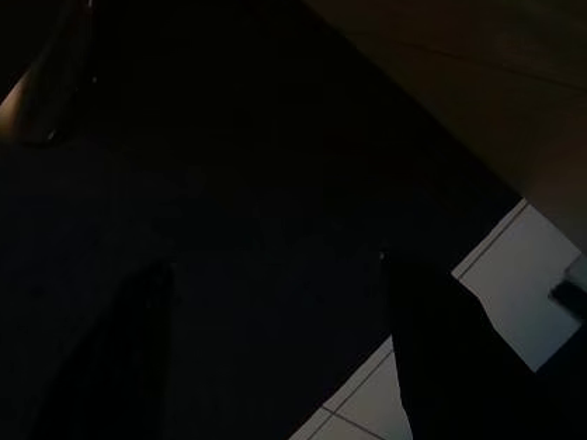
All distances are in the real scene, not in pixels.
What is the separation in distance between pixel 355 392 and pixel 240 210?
1.024 feet

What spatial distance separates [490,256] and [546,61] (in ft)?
1.610

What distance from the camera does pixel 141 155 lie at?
57.8 centimetres

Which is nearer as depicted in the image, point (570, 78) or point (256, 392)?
point (570, 78)

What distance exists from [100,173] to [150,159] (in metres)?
0.055

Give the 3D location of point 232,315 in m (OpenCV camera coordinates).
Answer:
(-0.073, 0.112, 0.673)

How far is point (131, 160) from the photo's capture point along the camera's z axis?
57.7 cm

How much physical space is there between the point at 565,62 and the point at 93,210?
1.556 ft

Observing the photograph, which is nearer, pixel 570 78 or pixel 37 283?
pixel 570 78

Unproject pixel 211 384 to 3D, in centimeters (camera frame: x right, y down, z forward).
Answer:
(-10.2, 20.1, 70.2)

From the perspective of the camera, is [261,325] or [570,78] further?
[261,325]

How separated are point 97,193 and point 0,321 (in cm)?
18.4

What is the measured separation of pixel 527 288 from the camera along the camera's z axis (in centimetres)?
76.0

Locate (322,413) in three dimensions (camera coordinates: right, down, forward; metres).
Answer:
(0.036, 0.256, 0.775)

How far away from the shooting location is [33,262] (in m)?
0.590

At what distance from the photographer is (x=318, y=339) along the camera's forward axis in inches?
28.27

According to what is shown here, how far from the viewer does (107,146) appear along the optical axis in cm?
56.6

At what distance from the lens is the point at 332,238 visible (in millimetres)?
664

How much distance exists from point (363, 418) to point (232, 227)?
0.348 m

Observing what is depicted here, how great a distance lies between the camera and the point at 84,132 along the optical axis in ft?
1.832

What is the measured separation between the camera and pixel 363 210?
2.175 feet
